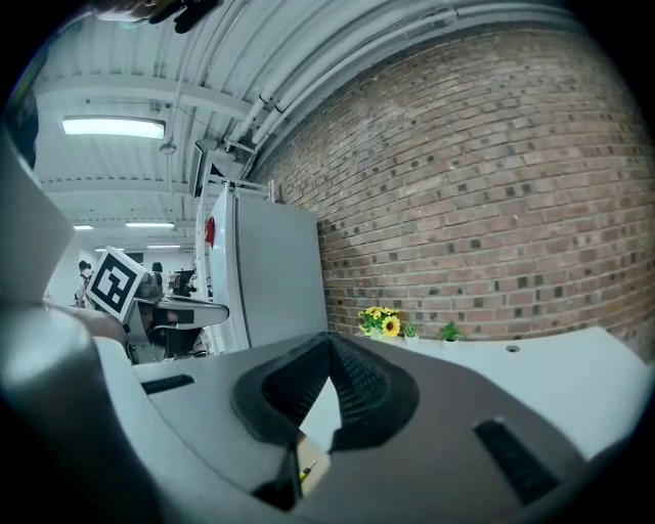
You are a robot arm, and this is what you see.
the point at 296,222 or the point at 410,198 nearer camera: point at 410,198
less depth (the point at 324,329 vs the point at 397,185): point at 397,185
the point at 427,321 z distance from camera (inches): 23.5
